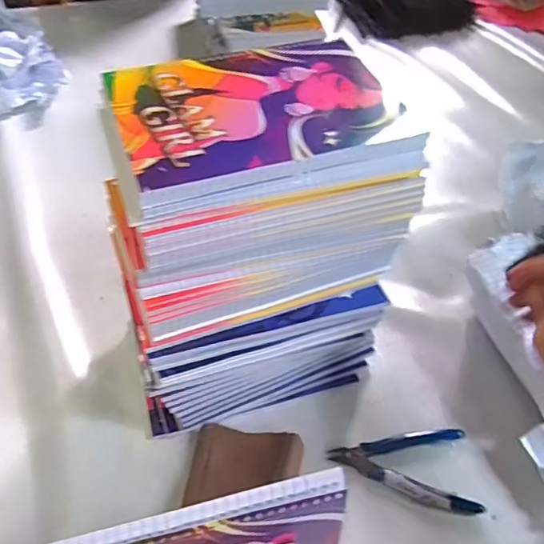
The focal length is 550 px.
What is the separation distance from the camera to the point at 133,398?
1.659ft

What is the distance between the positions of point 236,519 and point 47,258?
43.5cm

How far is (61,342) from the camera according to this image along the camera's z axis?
21.67 inches

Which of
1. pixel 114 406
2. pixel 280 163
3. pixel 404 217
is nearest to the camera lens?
pixel 280 163

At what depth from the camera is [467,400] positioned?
0.514 metres

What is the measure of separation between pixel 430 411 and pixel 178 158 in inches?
12.96

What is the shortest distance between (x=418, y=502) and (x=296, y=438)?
0.356ft

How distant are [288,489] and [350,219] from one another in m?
0.188

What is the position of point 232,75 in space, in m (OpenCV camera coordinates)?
(-0.030, -0.147, 0.413)

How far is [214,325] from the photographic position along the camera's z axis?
1.362 feet

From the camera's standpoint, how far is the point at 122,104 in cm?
38.5

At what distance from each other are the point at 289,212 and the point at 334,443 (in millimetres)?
225

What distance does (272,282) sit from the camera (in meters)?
0.398

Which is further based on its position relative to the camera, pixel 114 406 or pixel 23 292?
pixel 23 292

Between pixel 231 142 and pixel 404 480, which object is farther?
pixel 404 480

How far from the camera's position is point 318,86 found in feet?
1.328

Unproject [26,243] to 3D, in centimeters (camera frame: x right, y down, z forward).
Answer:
(-28.6, -3.3, 64.2)

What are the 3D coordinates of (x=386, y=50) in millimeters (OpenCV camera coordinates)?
(214, -413, 1027)

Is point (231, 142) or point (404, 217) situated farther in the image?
point (404, 217)

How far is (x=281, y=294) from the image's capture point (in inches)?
16.32

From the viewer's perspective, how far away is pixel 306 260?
398mm

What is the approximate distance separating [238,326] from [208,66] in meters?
0.200

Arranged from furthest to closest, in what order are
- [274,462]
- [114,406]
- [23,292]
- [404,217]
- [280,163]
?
[23,292] → [114,406] → [274,462] → [404,217] → [280,163]
